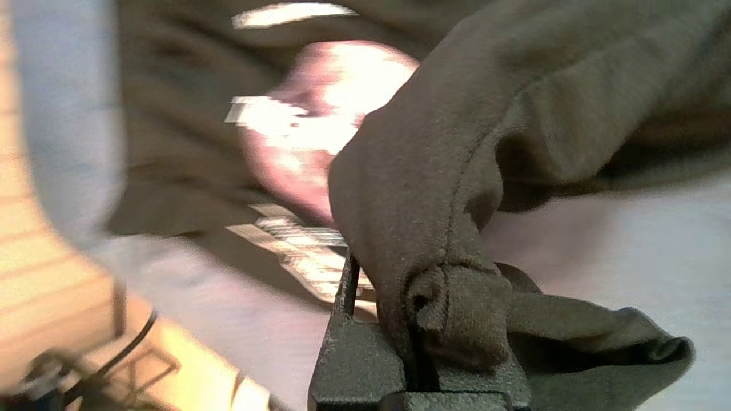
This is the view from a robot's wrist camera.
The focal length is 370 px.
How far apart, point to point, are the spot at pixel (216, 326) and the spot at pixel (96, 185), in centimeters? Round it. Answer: 20 centimetres
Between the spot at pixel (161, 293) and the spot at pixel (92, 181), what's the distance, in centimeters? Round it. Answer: 14 centimetres
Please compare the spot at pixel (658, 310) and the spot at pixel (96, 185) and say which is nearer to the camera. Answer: the spot at pixel (658, 310)
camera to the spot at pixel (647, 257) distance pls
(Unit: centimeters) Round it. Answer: 21 centimetres
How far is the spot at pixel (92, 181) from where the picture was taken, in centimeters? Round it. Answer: 38 centimetres
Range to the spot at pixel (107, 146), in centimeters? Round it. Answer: 35 centimetres
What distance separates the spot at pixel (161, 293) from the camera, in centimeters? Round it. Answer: 36 centimetres
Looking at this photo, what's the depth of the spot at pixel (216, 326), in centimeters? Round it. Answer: 34 centimetres
